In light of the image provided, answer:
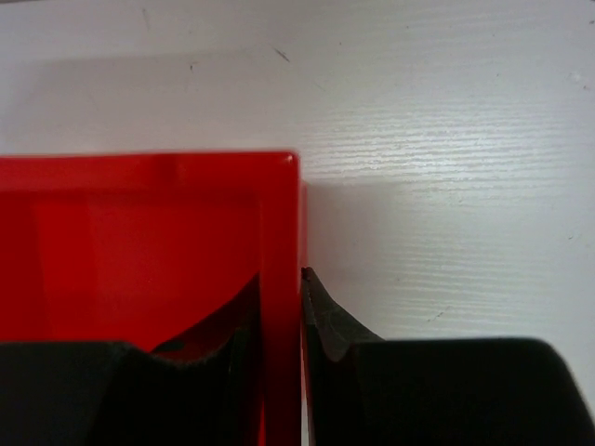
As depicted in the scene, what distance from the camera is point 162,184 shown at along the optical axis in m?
0.102

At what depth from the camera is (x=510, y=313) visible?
16.4 centimetres

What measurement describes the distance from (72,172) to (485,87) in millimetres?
161

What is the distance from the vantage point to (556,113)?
0.153m

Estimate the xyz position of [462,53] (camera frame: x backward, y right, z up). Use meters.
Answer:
(-0.157, 0.071, 0.075)

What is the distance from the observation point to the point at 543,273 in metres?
0.160

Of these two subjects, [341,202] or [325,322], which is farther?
[341,202]

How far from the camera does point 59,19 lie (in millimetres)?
190

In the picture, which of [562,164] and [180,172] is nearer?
[180,172]

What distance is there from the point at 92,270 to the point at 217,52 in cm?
12.4

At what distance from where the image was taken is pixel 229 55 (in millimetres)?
176

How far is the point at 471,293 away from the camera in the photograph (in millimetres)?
167

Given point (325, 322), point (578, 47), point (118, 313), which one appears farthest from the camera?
point (118, 313)

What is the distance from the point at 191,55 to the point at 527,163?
0.164 metres

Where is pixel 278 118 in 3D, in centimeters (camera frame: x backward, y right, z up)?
(-17.5, -1.0, 5.1)

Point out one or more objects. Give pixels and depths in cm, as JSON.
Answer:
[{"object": "red bin", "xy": [139, 242], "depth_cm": 17.9}]

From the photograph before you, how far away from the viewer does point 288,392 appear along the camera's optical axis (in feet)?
0.342

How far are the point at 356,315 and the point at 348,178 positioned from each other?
6.6 cm
